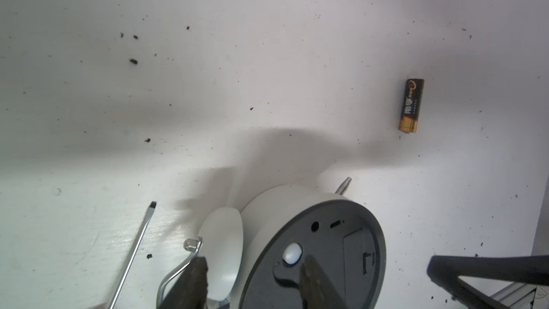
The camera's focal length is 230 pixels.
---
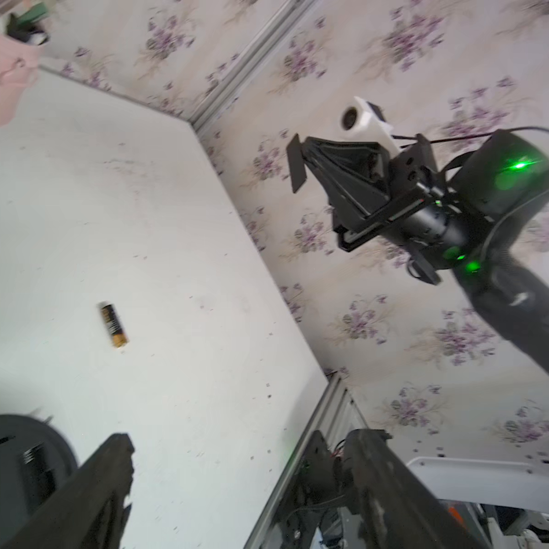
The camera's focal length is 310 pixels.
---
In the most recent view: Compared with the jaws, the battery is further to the left in the image.
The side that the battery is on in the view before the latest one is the right.
